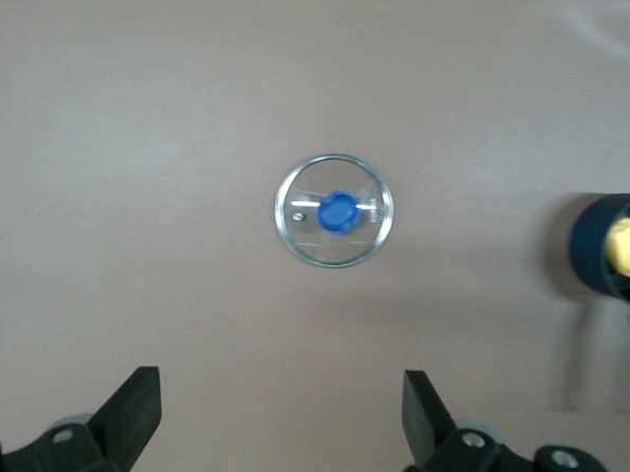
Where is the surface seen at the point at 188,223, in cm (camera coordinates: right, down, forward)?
(-19.1, -1.9, 62.0)

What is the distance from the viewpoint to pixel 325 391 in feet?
2.145

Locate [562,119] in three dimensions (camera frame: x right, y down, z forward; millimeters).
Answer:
(378, -178, 632)

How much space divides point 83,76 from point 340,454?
0.703 meters

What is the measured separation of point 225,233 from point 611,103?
621 mm

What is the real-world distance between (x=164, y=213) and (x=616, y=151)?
0.699m

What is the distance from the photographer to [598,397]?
676 millimetres

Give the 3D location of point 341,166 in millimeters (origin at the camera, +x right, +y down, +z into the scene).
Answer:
(40, -104, 624)

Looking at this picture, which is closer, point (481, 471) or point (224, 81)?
point (481, 471)

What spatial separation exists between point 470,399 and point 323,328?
0.267 m

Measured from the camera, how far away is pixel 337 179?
62.5cm

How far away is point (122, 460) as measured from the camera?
0.396 feet

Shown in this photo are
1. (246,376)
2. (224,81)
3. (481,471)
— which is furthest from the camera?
(246,376)

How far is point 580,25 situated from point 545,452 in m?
0.722

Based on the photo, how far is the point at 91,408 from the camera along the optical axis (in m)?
0.639

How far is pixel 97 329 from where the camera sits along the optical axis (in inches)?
24.74

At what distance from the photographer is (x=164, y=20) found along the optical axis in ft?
1.942

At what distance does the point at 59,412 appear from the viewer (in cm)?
63.8

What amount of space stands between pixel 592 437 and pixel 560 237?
34.0cm

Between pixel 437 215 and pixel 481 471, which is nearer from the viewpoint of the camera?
pixel 481 471

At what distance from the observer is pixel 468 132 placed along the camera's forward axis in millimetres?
628

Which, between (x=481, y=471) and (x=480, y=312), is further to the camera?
(x=480, y=312)

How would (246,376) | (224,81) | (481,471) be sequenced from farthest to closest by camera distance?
1. (246,376)
2. (224,81)
3. (481,471)
